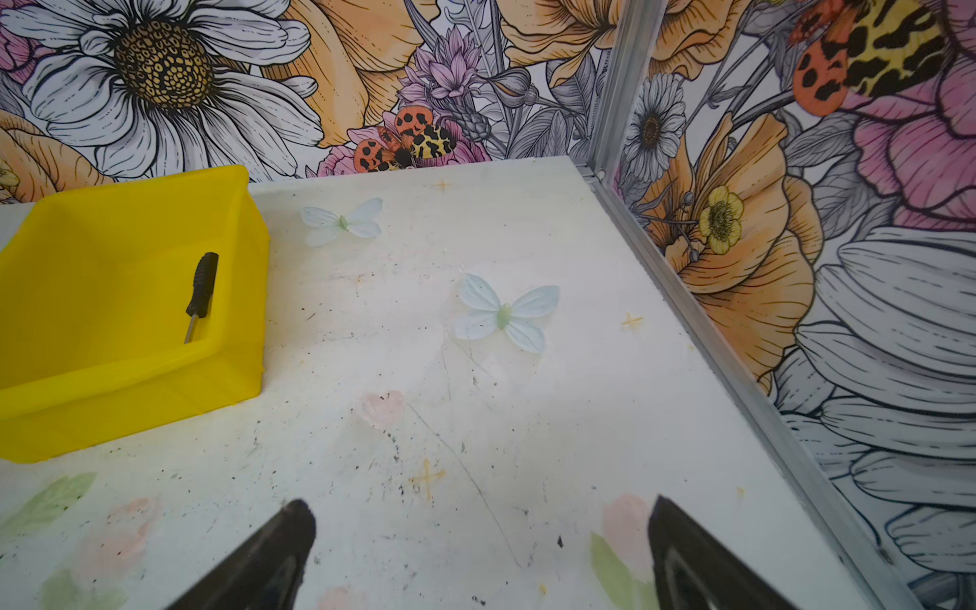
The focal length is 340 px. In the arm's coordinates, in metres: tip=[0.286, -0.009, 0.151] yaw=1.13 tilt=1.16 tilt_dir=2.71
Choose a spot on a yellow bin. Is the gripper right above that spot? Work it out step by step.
Yellow bin: at (103, 375)
Spot straight below the gripper: (477, 573)
Error right in the picture ≈ -0.223 m
Error up in the picture ≈ 0.086 m
Picture right, in the arm's axes = (cos(yaw), sin(yaw)) = (cos(1.13), sin(1.13)) = (0.427, 0.904)
Picture up, in the arm's axes = (-sin(yaw), cos(yaw)) = (-0.904, 0.427)
Move = error right × picture right + error up × picture up = -0.223 × (0.427, 0.904) + 0.086 × (-0.904, 0.427) = (-0.173, -0.165) m
Target = tip + move = (0.286, -0.009) + (-0.173, -0.165) = (0.113, -0.174) m
Length of the move = √((-0.173)² + (-0.165)²) = 0.239 m
Lined up (within 0.02 m)? 0.239 ≥ 0.02, so no
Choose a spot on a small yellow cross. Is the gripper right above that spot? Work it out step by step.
Small yellow cross: at (428, 477)
Spot straight below the gripper: (477, 573)
Error right in the picture ≈ -0.035 m
Error up in the picture ≈ 0.052 m
Picture right, in the arm's axes = (cos(yaw), sin(yaw)) = (cos(1.13), sin(1.13)) = (0.427, 0.904)
Picture up, in the arm's axes = (-sin(yaw), cos(yaw)) = (-0.904, 0.427)
Move = error right × picture right + error up × picture up = -0.035 × (0.427, 0.904) + 0.052 × (-0.904, 0.427) = (-0.062, -0.009) m
Target = tip + move = (0.286, -0.009) + (-0.062, -0.009) = (0.224, -0.018) m
Length of the move = √((-0.062)² + (-0.009)²) = 0.063 m
Lined up (within 0.02 m)? 0.063 ≥ 0.02, so no
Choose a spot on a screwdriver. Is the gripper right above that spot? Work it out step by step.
Screwdriver: at (205, 276)
Spot straight below the gripper: (477, 573)
Error right in the picture ≈ -0.263 m
Error up in the picture ≈ 0.221 m
Picture right, in the arm's axes = (cos(yaw), sin(yaw)) = (cos(1.13), sin(1.13)) = (0.427, 0.904)
Picture up, in the arm's axes = (-sin(yaw), cos(yaw)) = (-0.904, 0.427)
Move = error right × picture right + error up × picture up = -0.263 × (0.427, 0.904) + 0.221 × (-0.904, 0.427) = (-0.312, -0.143) m
Target = tip + move = (0.286, -0.009) + (-0.312, -0.143) = (-0.026, -0.152) m
Length of the move = √((-0.312)² + (-0.143)²) = 0.343 m
Lined up (within 0.02 m)? 0.343 ≥ 0.02, so no
